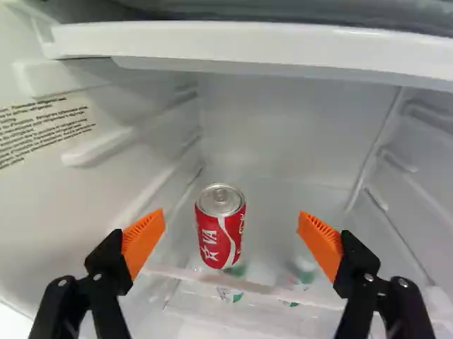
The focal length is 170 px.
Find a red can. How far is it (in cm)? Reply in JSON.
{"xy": [221, 203], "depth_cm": 18.4}
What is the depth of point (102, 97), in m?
0.144
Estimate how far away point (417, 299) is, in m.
0.087
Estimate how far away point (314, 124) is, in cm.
34.6
